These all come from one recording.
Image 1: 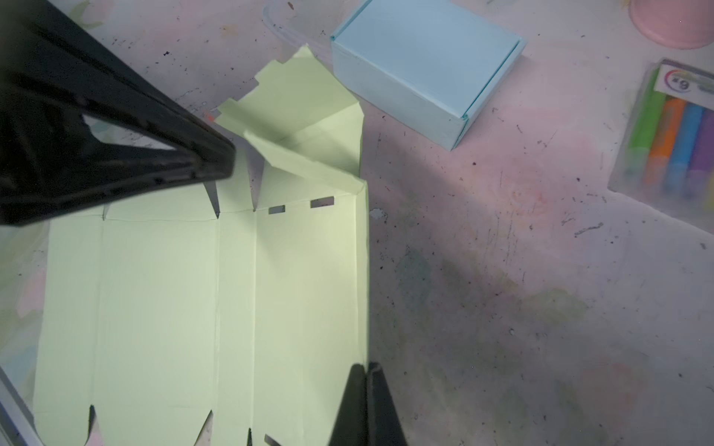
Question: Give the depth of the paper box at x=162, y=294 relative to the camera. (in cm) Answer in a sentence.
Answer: The camera sees the paper box at x=162, y=294 at a depth of 19.9 cm.

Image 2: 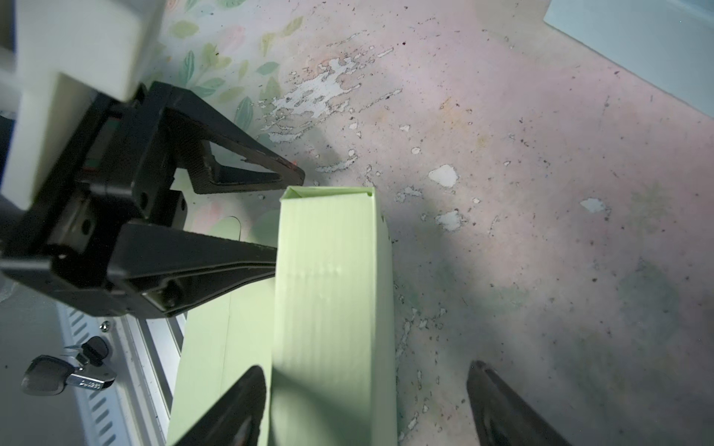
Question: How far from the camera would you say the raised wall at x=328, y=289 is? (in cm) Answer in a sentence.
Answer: Seen from the camera, the raised wall at x=328, y=289 lies at a depth of 9.8 cm.

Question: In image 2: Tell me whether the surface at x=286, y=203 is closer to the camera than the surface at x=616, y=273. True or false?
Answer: true

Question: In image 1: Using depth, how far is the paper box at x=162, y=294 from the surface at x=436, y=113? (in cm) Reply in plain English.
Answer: Straight-line distance, the paper box at x=162, y=294 to the surface at x=436, y=113: 26.9 cm.

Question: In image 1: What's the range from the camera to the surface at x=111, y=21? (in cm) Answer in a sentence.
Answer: From where the picture was taken, the surface at x=111, y=21 is about 32.8 cm away.

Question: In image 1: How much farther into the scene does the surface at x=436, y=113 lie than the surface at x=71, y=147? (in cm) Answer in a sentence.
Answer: The additional distance from the camera to the surface at x=436, y=113, beyond the surface at x=71, y=147, is 12.2 cm.

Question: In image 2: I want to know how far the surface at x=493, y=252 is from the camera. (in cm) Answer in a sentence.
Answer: By my estimate, the surface at x=493, y=252 is 18.2 cm from the camera.

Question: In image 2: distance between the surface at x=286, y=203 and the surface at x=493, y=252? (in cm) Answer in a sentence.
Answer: distance from the surface at x=286, y=203 to the surface at x=493, y=252 is roughly 15.0 cm

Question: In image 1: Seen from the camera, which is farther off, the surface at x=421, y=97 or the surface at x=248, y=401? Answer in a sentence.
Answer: Between the surface at x=421, y=97 and the surface at x=248, y=401, the object deeper in the scene is the surface at x=421, y=97.

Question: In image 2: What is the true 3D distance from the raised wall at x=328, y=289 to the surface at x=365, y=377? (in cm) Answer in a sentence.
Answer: The distance from the raised wall at x=328, y=289 to the surface at x=365, y=377 is 3.2 cm.

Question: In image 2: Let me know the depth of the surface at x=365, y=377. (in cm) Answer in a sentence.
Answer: The z-distance from the camera to the surface at x=365, y=377 is 9.1 cm.

